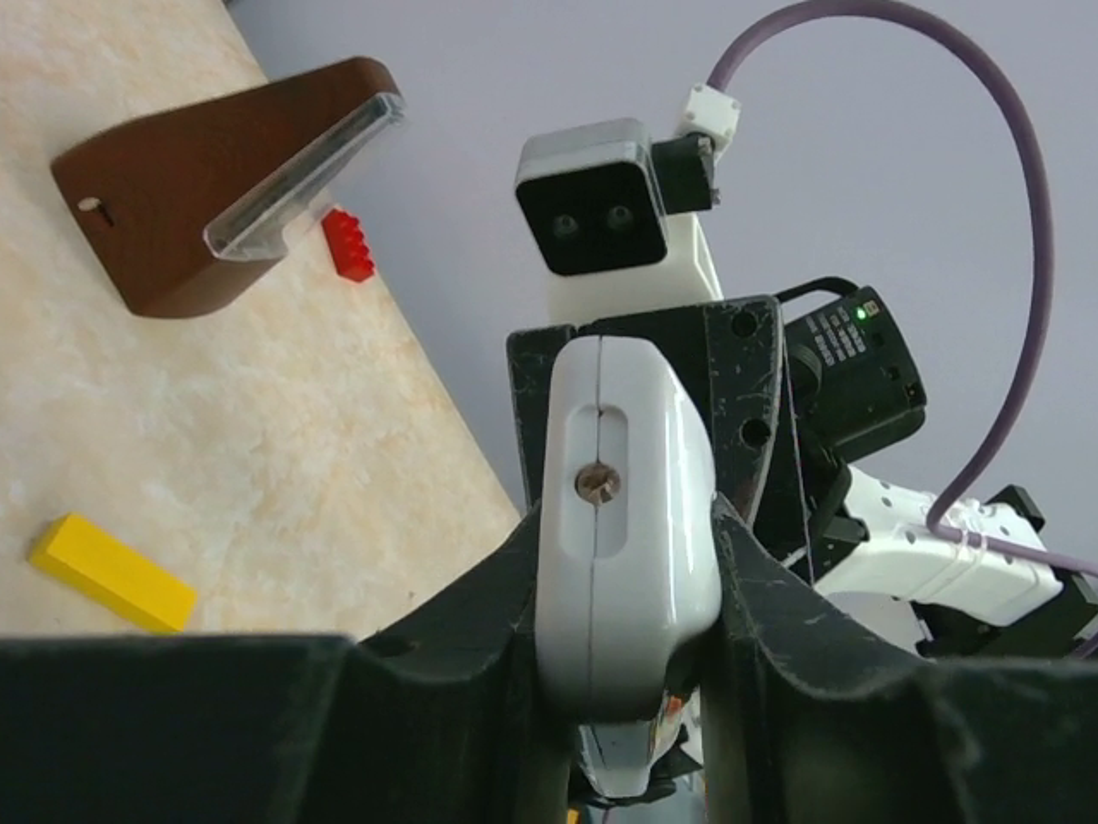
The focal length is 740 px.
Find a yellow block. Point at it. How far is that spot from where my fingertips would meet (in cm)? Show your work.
Where the fingertips would meet: pixel (635, 508), depth ≈ 14.9 cm
Yellow block: pixel (79, 553), depth ≈ 34.5 cm
Forward = object depth - fingertip depth = 34.5 - 14.9 = 19.6 cm
Right of the fingertips ≈ -26.1 cm
Down from the fingertips ≈ 4.7 cm
Total distance = √(forward² + right² + down²) = √(19.6² + (-26.1)² + 4.7²) = 33.0 cm
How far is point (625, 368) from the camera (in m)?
0.098
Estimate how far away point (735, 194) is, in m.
0.753
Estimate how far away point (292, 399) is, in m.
0.553
